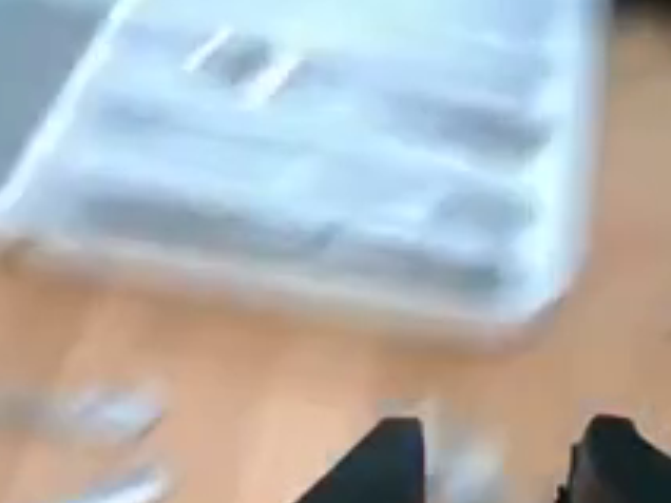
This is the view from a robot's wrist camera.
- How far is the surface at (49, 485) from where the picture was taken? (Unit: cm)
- 43.8 cm
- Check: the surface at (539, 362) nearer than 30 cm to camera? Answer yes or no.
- no
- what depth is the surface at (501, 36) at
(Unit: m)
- 0.629 m
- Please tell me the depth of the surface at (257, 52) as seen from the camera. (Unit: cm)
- 59.2 cm
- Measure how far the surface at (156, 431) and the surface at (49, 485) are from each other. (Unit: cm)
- 5.0 cm
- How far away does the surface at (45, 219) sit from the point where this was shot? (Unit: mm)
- 494 mm
